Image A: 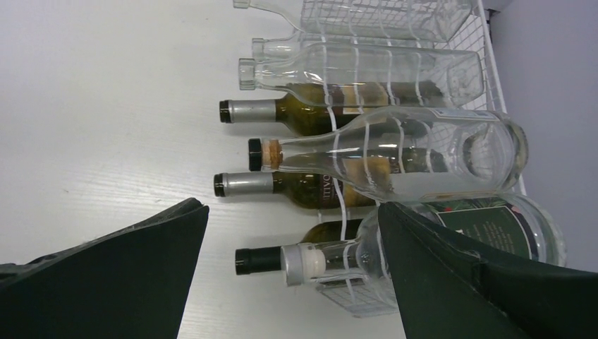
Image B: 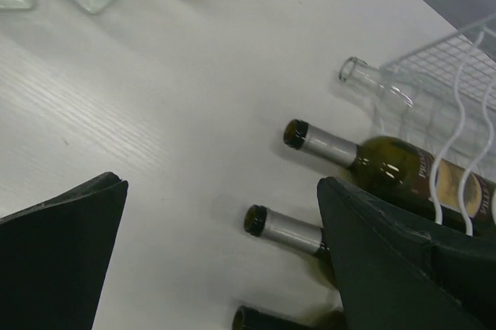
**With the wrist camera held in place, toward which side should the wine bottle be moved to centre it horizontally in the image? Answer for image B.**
left

